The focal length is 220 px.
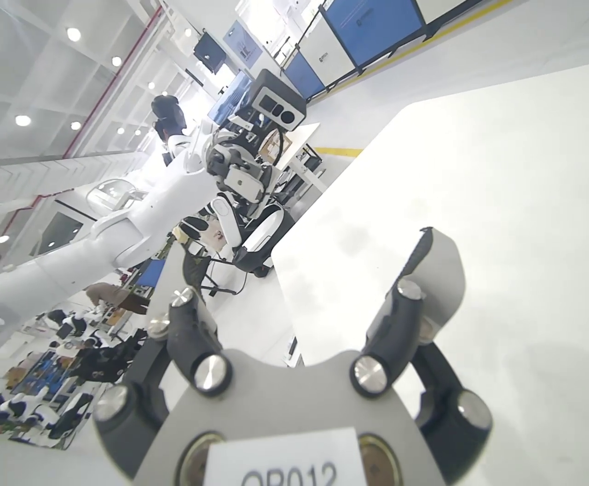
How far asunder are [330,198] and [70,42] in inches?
212.22

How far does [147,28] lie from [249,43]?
196.0 cm

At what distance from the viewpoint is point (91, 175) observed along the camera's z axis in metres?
4.58

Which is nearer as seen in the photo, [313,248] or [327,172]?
[313,248]

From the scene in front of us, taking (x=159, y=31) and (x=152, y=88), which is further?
(x=152, y=88)

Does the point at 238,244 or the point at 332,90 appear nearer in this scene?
the point at 238,244

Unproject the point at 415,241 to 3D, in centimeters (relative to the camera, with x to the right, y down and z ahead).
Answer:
(17.9, 1.5, 31.8)

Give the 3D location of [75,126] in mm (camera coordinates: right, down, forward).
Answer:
(-4593, -2165, 4168)

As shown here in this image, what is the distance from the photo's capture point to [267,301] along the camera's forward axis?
1.83 m

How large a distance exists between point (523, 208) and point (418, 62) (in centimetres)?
259.7

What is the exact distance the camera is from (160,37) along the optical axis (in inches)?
161.14

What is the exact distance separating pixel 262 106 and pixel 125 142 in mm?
6645

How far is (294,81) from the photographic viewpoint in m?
4.70

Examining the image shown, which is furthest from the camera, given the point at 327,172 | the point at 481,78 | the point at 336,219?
the point at 327,172

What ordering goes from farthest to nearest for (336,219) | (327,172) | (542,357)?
(327,172), (336,219), (542,357)

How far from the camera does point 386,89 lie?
2.28m

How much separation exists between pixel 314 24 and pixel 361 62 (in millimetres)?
955

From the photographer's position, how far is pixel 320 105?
402.3 centimetres

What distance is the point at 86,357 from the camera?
2818mm

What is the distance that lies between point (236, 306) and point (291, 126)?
7.355 ft

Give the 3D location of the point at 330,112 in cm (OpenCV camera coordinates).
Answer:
(51.5, -191.8, 332.6)

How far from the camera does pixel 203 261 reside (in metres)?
2.38

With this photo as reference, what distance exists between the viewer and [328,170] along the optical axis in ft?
7.54
